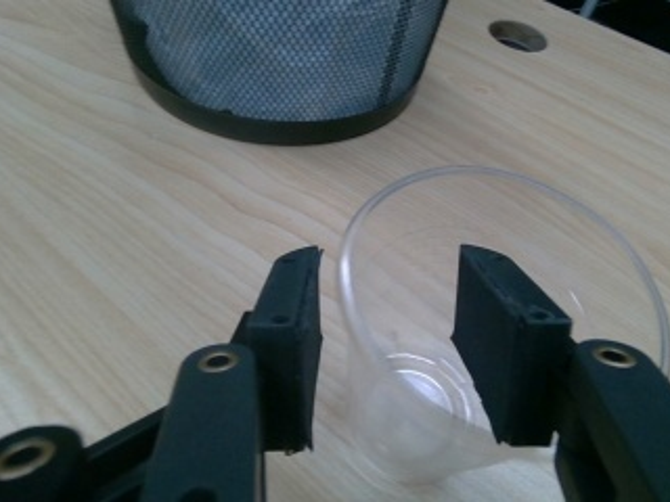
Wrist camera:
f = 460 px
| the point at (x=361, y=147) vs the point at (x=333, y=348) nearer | point at (x=333, y=348) |
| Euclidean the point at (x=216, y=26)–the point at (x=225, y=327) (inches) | 5.3 |
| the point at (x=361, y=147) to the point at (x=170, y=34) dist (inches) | 4.4 |
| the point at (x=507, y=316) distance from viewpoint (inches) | 3.0 |
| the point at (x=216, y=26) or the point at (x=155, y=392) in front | point at (x=155, y=392) |
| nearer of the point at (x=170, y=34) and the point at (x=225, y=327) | point at (x=225, y=327) |
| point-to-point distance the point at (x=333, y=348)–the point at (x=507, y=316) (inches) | 4.5 |
